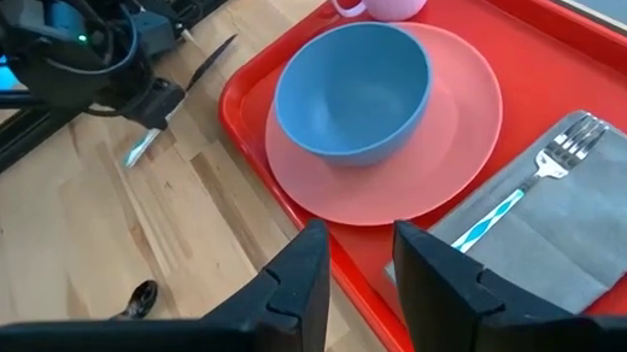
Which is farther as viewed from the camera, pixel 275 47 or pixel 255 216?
pixel 275 47

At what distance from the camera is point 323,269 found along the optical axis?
0.275ft

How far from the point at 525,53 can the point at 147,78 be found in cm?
40.2

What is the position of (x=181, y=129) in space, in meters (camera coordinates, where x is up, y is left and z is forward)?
(0.062, 0.175, 0.525)

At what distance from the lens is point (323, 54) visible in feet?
1.352

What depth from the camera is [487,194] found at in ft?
1.120

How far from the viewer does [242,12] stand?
1.950 ft

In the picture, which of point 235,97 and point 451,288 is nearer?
point 451,288

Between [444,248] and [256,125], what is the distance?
413 mm

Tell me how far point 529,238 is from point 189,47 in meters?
0.524

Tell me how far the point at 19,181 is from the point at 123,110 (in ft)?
0.976

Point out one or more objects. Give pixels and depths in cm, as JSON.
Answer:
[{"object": "knife", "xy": [211, 60], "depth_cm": 56.5}, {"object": "napkin", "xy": [611, 227], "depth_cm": 29.9}]

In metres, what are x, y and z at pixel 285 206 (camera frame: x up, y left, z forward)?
(-0.031, 0.028, 0.398)

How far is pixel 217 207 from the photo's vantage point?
0.450 meters

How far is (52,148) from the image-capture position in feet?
1.950

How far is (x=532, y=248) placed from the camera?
313 mm

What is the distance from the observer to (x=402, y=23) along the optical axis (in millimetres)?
447

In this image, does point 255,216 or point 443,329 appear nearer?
point 443,329
